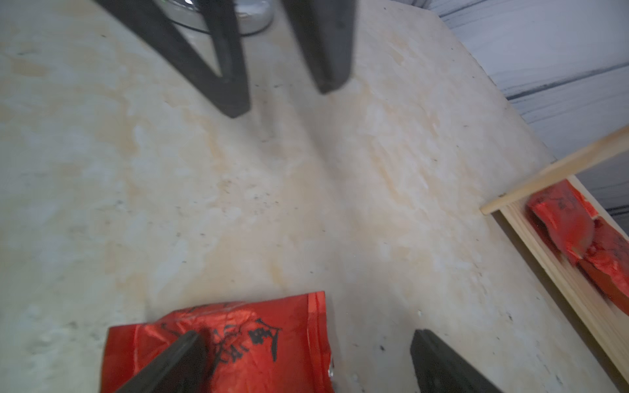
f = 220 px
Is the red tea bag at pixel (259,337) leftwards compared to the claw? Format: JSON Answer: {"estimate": true}
